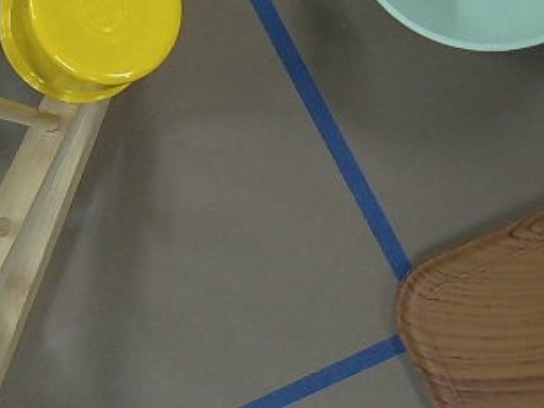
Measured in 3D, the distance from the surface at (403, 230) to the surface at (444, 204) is 1.0 in.
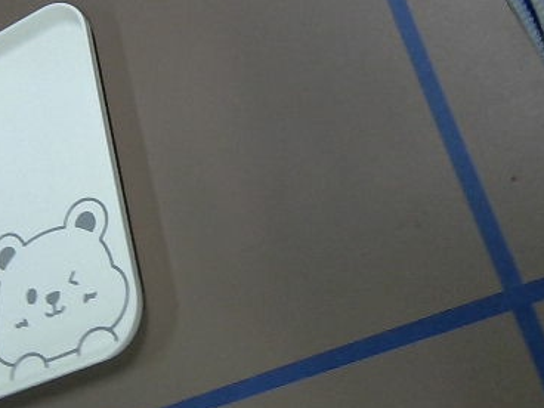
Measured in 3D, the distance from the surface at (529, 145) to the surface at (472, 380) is 4.8 in.
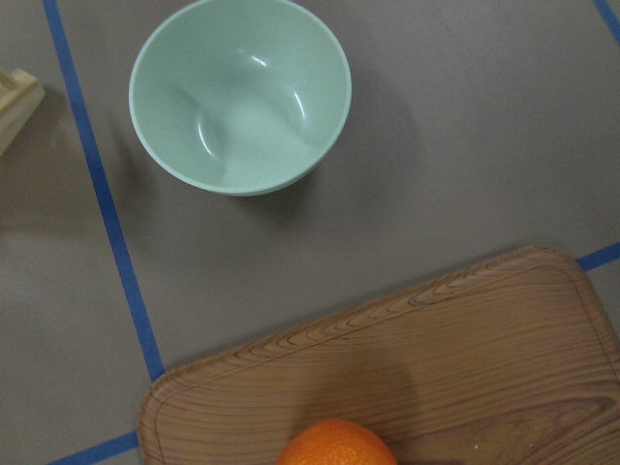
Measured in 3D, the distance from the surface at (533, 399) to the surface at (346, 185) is 7.1 in.
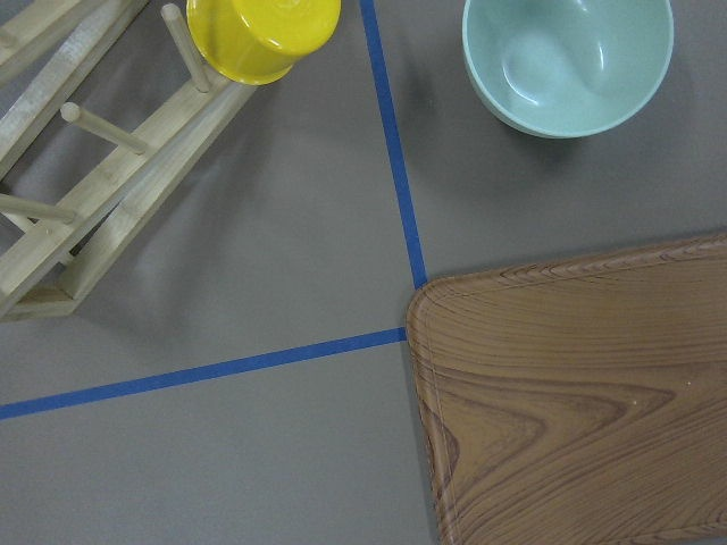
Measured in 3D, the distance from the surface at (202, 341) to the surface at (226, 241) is 3.0 in.
